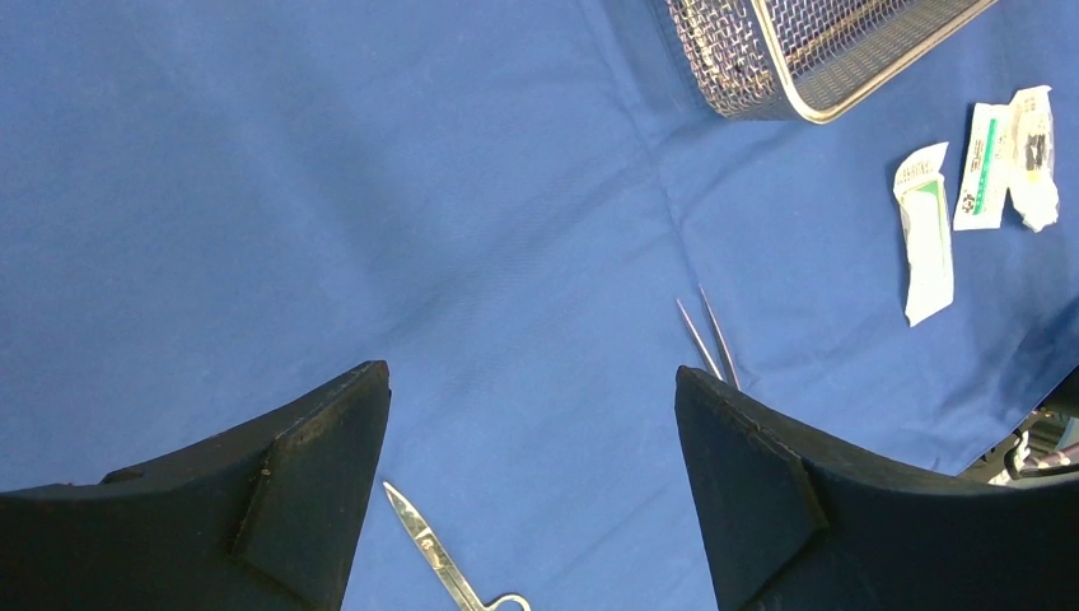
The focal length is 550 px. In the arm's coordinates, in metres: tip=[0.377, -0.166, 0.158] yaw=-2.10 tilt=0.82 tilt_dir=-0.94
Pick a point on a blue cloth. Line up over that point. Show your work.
Blue cloth: at (327, 183)
Where the gripper would land: (429, 310)
Error right in the picture ≈ -0.044 m
Error up in the picture ≈ 0.060 m
Picture right, in the arm's axes = (cos(yaw), sin(yaw)) = (cos(-2.10), sin(-2.10)) = (-0.505, -0.863)
Picture up, in the arm's axes = (-sin(yaw), cos(yaw)) = (0.863, -0.505)
Move = error right * picture right + error up * picture up = -0.044 * (-0.505, -0.863) + 0.060 * (0.863, -0.505) = (0.074, 0.008) m
Goal = tip + move = (0.377, -0.166) + (0.074, 0.008) = (0.451, -0.158) m
Distance to move = sqrt(0.074^2 + 0.008^2) = 0.074 m
Lined up already (within 0.02 m)? 0.074 >= 0.02, so no
